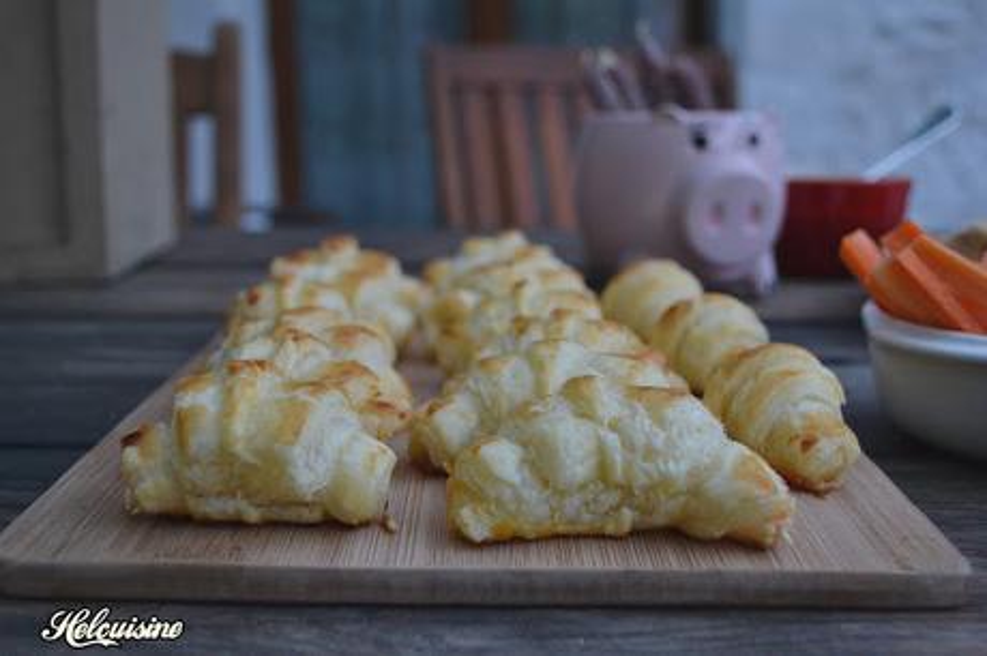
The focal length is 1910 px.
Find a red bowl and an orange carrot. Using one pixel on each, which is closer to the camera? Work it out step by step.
Red bowl: pixel (835, 219), depth ≈ 121.0 cm
Orange carrot: pixel (934, 292), depth ≈ 85.1 cm
Comparison: 85.1 < 121.0
Closer to the camera: orange carrot
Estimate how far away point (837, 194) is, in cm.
119.9
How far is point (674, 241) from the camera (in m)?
1.147
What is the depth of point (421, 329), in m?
1.048
